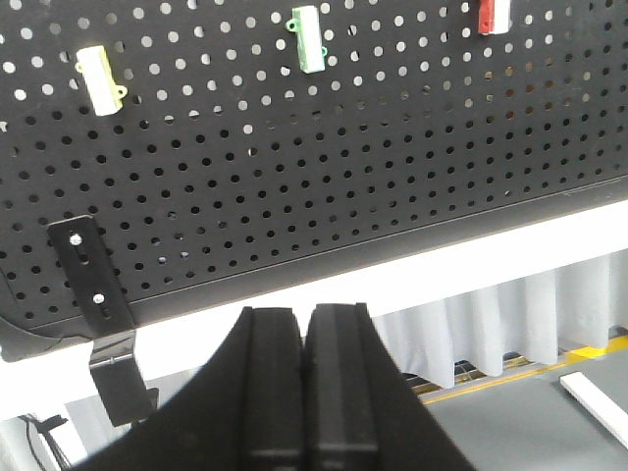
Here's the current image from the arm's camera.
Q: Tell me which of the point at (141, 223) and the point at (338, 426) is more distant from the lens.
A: the point at (141, 223)
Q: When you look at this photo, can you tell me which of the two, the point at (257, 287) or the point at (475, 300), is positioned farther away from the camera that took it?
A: the point at (475, 300)
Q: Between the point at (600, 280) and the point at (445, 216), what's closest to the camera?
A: the point at (445, 216)
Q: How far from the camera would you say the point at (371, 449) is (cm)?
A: about 6.9 cm
